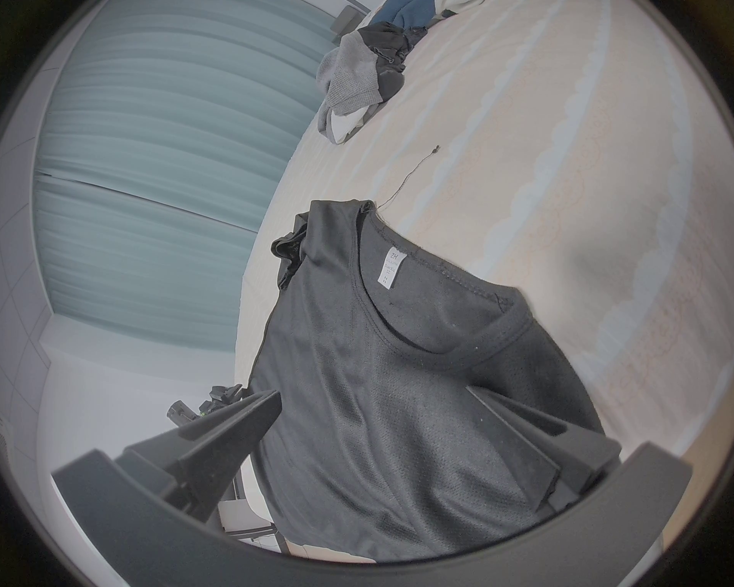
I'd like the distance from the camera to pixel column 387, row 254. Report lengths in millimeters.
164 millimeters.

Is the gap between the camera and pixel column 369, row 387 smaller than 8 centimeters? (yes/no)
No.

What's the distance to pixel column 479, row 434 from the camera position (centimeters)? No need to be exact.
8 centimeters.

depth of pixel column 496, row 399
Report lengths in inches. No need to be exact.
3 inches.

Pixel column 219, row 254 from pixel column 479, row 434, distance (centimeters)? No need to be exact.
188 centimeters.

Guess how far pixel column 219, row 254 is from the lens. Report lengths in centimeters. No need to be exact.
140 centimeters.

